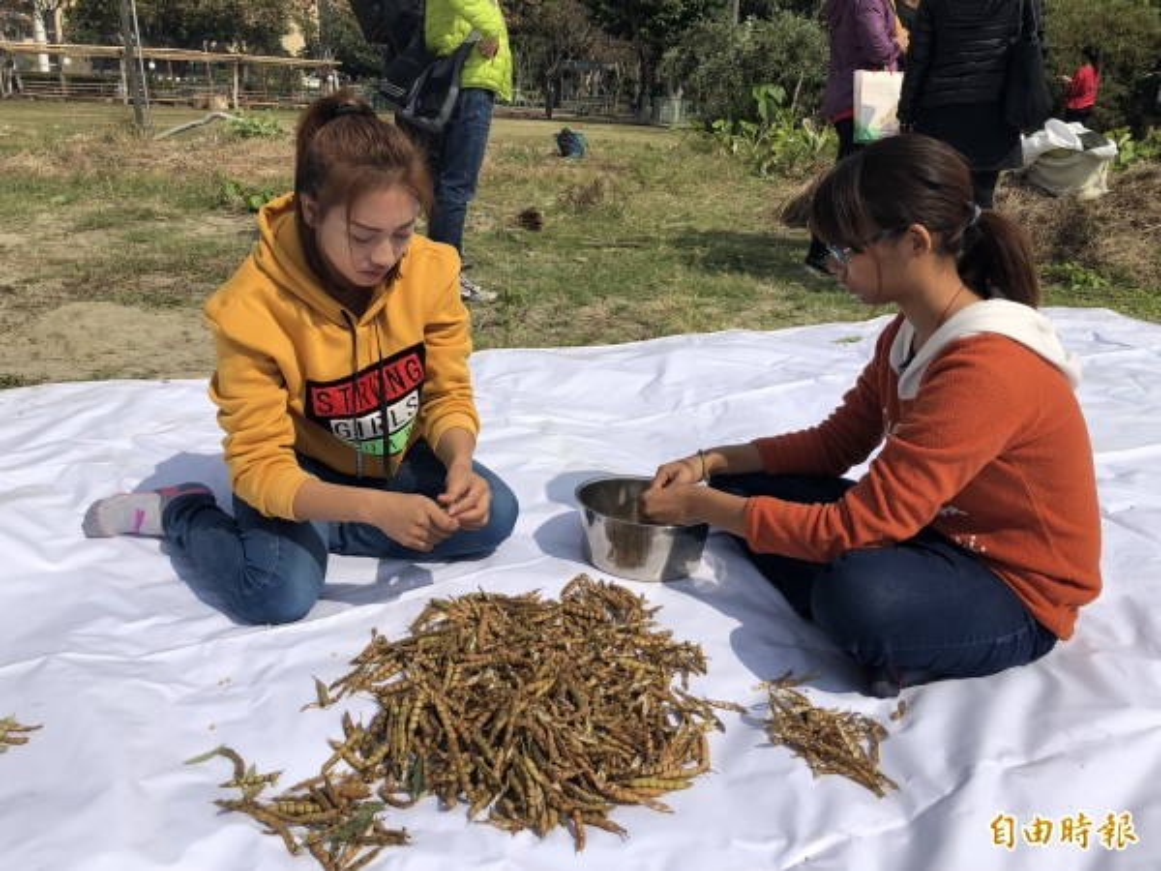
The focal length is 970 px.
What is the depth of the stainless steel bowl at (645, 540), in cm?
241.0
